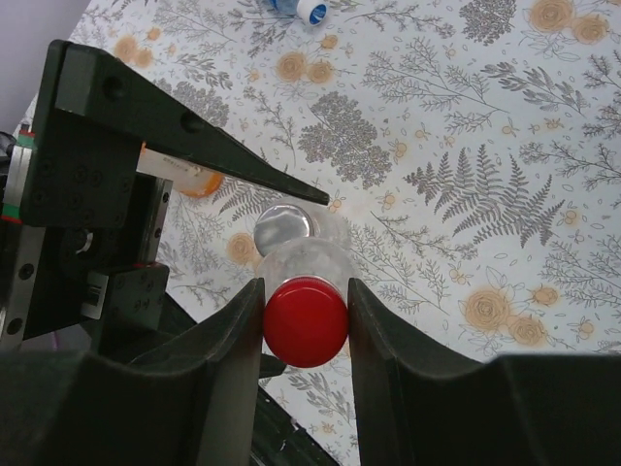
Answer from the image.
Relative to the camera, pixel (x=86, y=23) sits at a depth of 60 cm.
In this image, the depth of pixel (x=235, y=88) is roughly 50 cm.
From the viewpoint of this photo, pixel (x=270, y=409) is 45 cm away.
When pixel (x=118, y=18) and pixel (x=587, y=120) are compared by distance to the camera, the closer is pixel (x=587, y=120).
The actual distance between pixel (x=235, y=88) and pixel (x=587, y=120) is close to 40 cm.
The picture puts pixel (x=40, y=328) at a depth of 15 cm.
